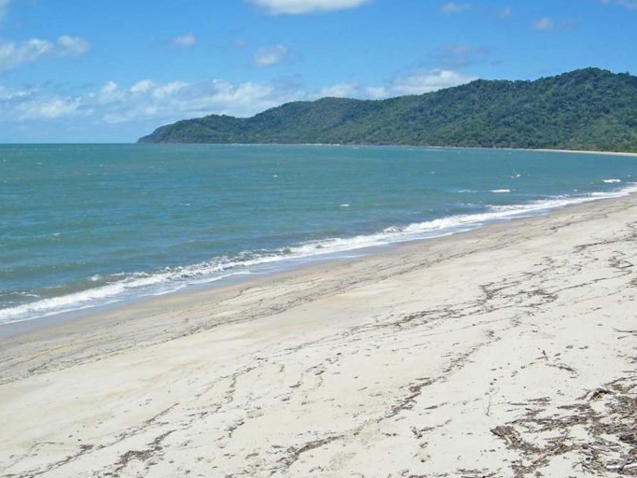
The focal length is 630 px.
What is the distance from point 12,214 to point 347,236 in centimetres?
1763

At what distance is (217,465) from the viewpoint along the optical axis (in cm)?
604

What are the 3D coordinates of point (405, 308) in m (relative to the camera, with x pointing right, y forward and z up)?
(1.65, 11.92, -1.32)

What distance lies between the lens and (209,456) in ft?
20.5

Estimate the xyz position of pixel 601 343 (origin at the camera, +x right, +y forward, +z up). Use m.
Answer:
(3.66, 8.01, -1.35)

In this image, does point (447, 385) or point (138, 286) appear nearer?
point (447, 385)

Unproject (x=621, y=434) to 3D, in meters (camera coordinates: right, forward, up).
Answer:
(2.67, 5.42, -1.72)

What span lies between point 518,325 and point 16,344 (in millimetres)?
9408

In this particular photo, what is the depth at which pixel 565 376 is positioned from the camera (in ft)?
23.0

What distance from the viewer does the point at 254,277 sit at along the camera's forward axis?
1808 cm

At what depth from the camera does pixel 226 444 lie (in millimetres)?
6443

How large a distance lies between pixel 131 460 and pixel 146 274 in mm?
12941

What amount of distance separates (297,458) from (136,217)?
85.0ft

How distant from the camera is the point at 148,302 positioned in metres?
15.5

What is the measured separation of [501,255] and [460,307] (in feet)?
22.3

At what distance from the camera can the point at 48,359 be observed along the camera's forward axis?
10.9m

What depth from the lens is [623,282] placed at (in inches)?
454

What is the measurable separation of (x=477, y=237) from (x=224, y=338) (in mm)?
14145

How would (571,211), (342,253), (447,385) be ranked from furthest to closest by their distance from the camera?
(571,211)
(342,253)
(447,385)

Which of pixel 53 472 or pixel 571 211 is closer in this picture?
pixel 53 472

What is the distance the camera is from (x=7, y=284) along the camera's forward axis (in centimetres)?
1764

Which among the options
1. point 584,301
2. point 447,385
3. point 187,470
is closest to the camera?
point 187,470

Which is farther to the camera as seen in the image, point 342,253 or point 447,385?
point 342,253
